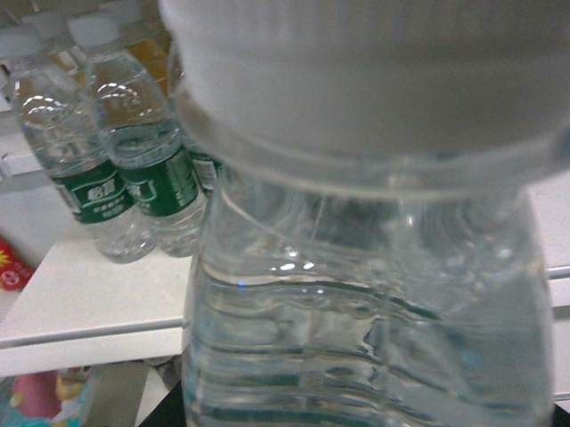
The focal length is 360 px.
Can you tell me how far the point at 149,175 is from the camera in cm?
30.0

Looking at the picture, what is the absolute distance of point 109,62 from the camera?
10.29 inches

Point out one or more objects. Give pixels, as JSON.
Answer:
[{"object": "water bottle", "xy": [374, 302]}, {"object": "white cap", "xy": [374, 71]}]

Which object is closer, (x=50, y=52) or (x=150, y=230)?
(x=50, y=52)

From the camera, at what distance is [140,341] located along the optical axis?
318 millimetres

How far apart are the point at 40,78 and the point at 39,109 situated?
0.077 feet

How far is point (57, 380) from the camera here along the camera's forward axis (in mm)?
508

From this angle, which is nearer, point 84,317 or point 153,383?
point 84,317

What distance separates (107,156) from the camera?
31.4cm

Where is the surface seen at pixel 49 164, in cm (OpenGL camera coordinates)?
(-20.4, 5.1, -29.6)

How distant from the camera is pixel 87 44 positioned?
0.815 ft

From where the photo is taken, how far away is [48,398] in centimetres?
48.9

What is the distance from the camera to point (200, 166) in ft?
1.012

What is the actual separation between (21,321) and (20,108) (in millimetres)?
202

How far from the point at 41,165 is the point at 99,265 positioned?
13.0 cm

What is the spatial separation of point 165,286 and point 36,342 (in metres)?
0.125

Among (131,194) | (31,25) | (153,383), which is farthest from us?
(153,383)

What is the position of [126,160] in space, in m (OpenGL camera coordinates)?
(-0.137, 0.053, -0.292)
